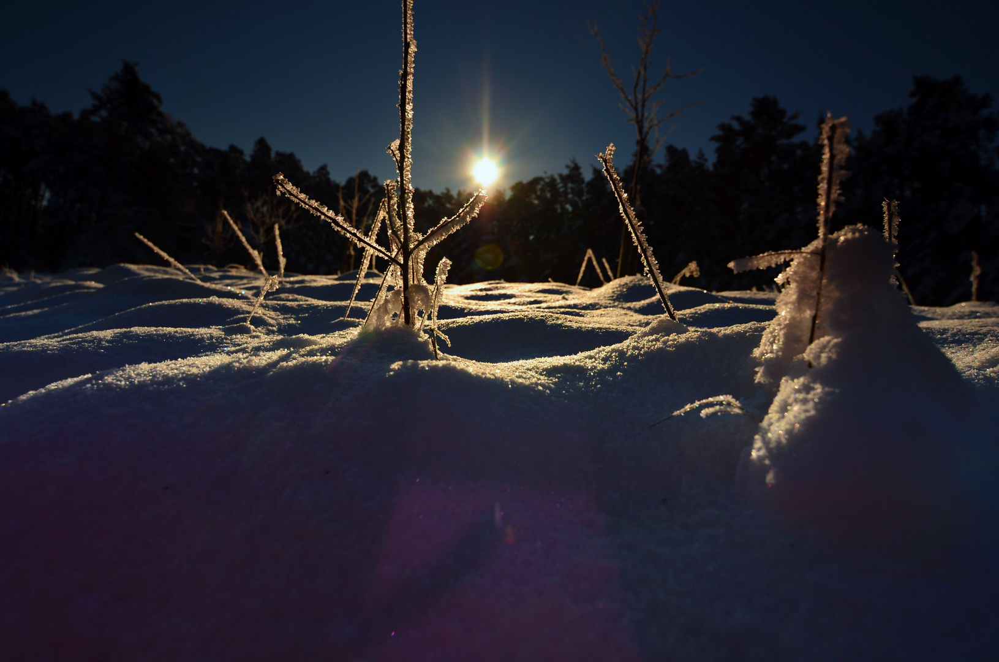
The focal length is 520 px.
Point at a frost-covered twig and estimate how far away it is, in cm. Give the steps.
Pixel: (828, 195)
Edge pixels: (810, 343), (836, 119)
Span in pixels = sqrt((836 - 810)^2 + (343 - 119)^2) = 226 px
Actual span ≈ 17.0 cm
Distance from the camera = focal length * actual span / span in pixels = 520 * 17.0 / 226 = 39.1 cm
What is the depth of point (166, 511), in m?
0.327
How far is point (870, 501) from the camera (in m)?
0.312
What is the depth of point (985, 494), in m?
0.306
